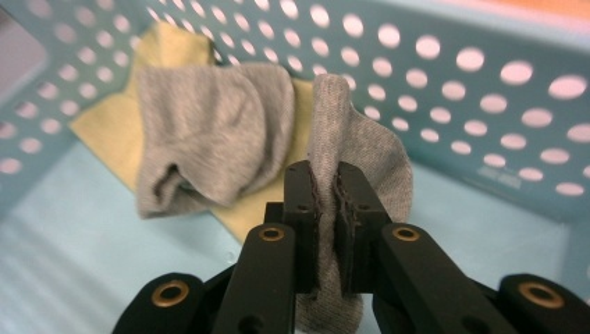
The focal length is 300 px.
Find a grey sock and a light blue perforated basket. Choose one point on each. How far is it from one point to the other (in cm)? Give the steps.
Grey sock: pixel (217, 110), depth ≈ 15.9 cm
Light blue perforated basket: pixel (468, 77), depth ≈ 11.1 cm
Offset in the image plane ≈ 10.4 cm
Depth offset = 15.9 - 11.1 = 4.8 cm
Distance = √(offset in the image plane² + depth offset²) = √(10.4² + 4.8²) = 11.5 cm
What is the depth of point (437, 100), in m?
0.126
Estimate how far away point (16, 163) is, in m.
0.171
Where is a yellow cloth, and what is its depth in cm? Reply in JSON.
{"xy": [107, 127], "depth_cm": 18.8}
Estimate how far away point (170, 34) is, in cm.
18.1
